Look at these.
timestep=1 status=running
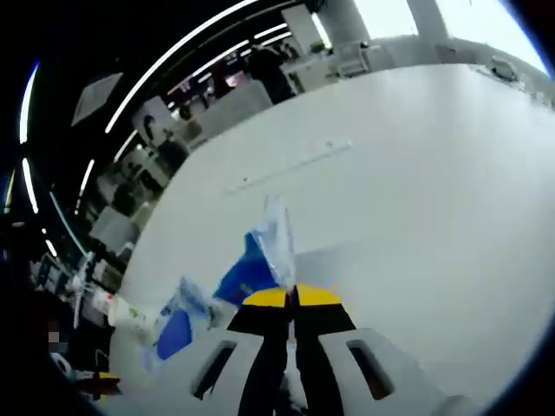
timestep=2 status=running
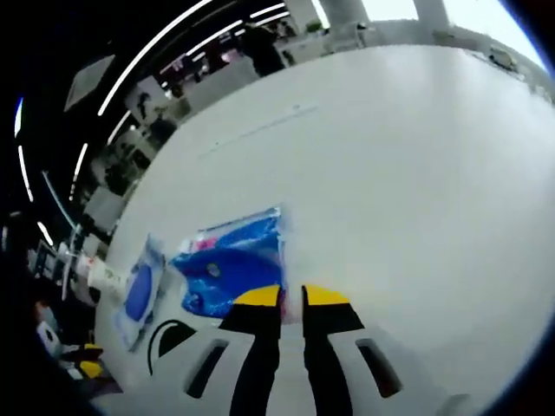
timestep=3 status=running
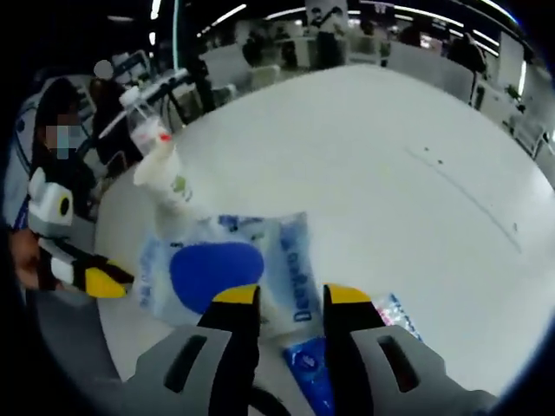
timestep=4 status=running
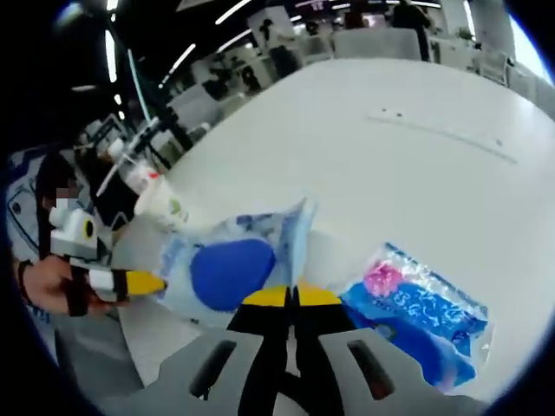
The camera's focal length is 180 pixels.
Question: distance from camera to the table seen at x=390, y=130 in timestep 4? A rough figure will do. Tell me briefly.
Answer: Close to 0.23 m.

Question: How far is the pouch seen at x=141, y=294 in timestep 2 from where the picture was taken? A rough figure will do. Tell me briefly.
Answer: About 0.20 m from the camera.

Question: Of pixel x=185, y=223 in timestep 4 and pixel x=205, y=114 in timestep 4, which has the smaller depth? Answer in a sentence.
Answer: Pixel x=185, y=223 in timestep 4 is the nearer one.

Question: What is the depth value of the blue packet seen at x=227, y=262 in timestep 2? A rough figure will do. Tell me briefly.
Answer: About 0.16 m from the camera.

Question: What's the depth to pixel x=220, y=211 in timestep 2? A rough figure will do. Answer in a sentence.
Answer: It's 0.25 m away.

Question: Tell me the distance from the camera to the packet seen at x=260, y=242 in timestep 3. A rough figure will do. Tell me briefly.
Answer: 0.18 m.

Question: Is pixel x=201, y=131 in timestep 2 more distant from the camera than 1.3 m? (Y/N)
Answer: N.

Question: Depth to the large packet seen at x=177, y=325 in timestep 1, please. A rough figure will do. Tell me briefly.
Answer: Looks like 0.20 m.

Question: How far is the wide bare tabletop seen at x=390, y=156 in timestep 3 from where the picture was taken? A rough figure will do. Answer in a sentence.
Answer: It's roughly 0.24 m from the lens.

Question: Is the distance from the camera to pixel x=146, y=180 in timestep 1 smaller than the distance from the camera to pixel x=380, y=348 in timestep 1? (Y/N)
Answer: N.

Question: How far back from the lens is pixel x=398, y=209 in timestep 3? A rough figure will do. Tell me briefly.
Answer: Around 0.18 m.

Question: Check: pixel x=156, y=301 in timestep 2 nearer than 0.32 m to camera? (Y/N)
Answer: Y.

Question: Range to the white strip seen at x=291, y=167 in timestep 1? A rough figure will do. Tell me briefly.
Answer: Somewhere near 0.36 m.

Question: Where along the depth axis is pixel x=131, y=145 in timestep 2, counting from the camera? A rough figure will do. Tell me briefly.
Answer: Looks like 2.70 m.

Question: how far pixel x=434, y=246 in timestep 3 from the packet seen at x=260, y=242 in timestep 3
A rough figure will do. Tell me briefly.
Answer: Looks like 0.19 m.

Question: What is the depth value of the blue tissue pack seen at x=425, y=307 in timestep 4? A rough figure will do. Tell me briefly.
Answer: About 0.08 m from the camera.

